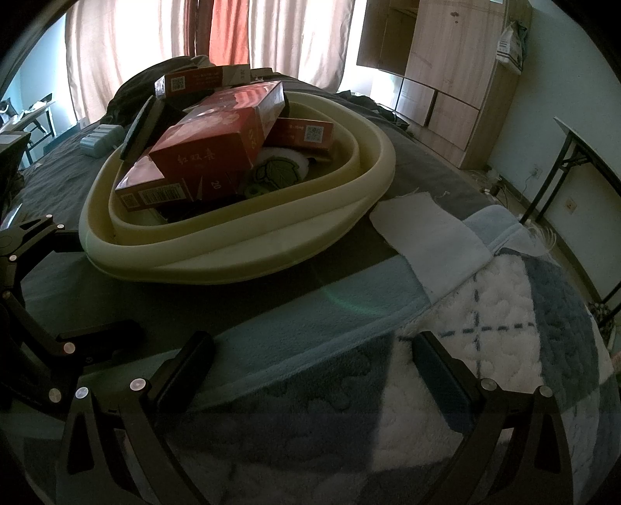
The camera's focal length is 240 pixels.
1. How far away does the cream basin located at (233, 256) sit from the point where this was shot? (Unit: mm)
120
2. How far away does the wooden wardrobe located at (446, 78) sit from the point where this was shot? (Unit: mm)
1092
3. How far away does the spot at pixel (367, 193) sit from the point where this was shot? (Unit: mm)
151
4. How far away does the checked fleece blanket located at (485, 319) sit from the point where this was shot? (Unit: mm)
146
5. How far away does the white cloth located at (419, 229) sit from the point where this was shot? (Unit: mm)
197
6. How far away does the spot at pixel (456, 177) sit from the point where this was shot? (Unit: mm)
254
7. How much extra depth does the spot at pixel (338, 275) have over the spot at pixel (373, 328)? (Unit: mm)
27
